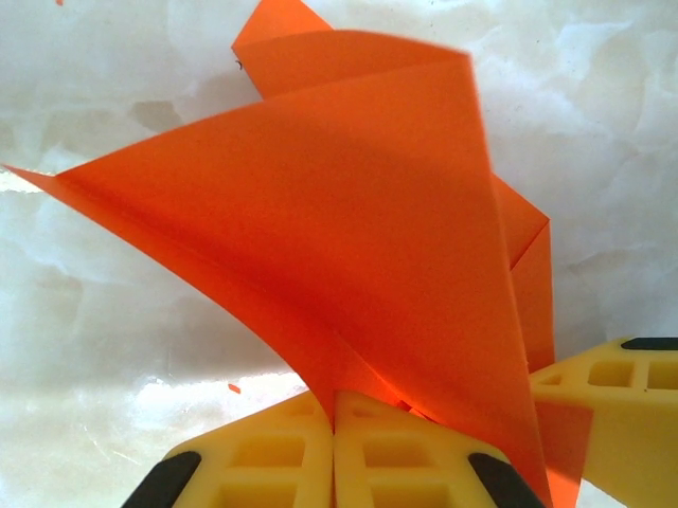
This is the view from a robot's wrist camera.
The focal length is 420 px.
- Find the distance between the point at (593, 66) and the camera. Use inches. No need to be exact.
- 4 in
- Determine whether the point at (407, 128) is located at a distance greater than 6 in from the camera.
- no
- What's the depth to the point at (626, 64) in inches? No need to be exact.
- 4 in
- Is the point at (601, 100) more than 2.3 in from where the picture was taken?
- yes
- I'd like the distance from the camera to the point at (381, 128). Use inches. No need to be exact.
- 3 in
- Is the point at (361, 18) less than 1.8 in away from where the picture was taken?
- no
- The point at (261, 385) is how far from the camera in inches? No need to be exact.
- 5 in
